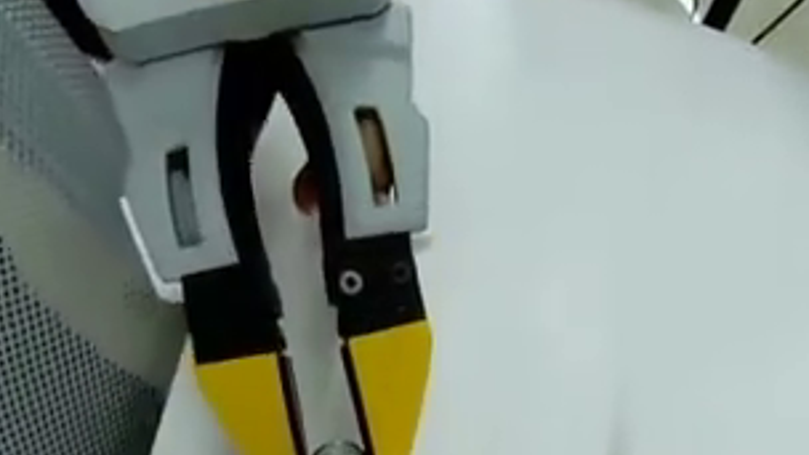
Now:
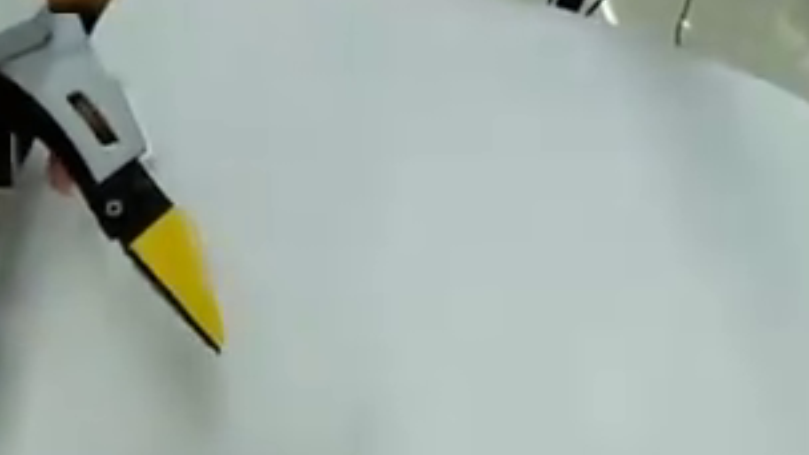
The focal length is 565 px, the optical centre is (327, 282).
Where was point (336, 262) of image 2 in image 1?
[593, 254]
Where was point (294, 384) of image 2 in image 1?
[568, 367]
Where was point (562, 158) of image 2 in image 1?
[756, 174]
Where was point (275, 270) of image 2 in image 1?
[541, 258]
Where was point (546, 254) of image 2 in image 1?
[755, 260]
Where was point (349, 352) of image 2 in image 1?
[613, 339]
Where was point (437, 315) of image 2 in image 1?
[679, 309]
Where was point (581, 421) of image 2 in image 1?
[789, 412]
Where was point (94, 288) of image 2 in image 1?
hidden
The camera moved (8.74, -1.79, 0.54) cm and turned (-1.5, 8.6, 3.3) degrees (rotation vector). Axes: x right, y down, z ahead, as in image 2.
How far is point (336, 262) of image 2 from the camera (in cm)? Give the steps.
In image 1: (593, 254)
Lens distortion: too large to triangulate
Depth by eye ≈ 27.2 cm
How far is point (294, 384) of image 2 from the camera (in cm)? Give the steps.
In image 1: (568, 367)
Lens distortion: too large to triangulate
Depth by eye ≈ 24.2 cm
